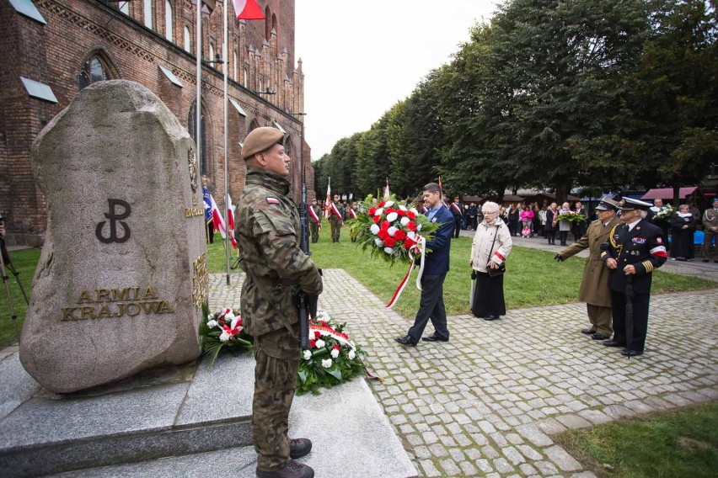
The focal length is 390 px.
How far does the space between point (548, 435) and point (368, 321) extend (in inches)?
141

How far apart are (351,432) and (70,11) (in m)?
18.1

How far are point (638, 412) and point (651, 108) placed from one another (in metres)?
19.4

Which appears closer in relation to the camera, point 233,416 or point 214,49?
point 233,416

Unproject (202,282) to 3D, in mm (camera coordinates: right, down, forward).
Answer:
(-1639, 455, 4066)

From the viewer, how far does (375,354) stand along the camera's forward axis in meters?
5.07

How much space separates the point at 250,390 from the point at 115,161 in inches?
87.5

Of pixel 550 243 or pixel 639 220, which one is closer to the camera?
pixel 639 220

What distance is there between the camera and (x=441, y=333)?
5.51 metres

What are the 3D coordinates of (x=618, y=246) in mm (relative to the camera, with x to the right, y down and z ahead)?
(3503, 97, 5227)

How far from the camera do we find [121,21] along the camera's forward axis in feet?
54.9

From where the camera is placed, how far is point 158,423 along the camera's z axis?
2.81 metres

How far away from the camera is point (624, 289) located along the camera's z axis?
504cm

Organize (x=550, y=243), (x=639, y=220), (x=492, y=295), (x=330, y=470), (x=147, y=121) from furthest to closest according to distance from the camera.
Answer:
(x=550, y=243) → (x=492, y=295) → (x=639, y=220) → (x=147, y=121) → (x=330, y=470)

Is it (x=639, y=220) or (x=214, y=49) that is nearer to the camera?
(x=639, y=220)

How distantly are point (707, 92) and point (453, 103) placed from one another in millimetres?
15339

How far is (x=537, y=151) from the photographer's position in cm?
2147

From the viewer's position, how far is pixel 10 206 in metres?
12.4

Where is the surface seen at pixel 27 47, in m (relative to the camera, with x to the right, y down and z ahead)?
(-10.37, -6.00, 12.13)

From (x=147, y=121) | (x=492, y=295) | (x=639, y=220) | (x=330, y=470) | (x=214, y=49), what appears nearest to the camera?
(x=330, y=470)

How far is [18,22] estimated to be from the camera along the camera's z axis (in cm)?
1180

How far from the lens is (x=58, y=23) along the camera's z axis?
1374 cm

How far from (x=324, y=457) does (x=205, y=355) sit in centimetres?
173
